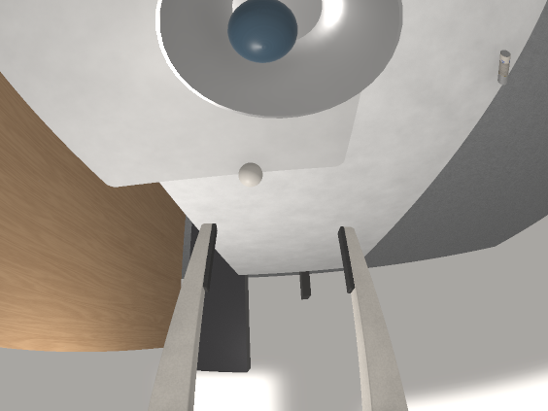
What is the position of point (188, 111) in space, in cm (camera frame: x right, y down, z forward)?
(-10.5, -11.5, 30.8)

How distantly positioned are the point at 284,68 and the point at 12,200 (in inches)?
20.79

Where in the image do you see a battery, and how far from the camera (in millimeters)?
(503, 66), 219 millimeters

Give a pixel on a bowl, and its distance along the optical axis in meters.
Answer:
(323, 53), 0.231 meters

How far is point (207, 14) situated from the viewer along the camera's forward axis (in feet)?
0.610

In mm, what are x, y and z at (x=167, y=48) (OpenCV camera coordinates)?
(-81, -122, 175)

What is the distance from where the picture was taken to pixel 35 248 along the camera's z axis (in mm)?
400

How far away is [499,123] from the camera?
1.168m

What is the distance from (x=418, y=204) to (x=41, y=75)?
2.457 metres

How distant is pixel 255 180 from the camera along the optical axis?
0.402 meters

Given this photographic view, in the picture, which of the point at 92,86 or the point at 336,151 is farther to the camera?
the point at 336,151

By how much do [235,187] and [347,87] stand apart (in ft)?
0.990

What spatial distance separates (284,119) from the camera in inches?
13.23

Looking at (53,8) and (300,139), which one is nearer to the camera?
(53,8)

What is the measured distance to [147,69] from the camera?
0.798 ft

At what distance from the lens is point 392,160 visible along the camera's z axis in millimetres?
432

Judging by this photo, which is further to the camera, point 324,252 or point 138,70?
point 324,252

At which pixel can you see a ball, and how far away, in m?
[262,29], 0.165 m

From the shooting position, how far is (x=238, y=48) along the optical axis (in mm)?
183

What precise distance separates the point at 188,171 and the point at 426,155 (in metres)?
0.408
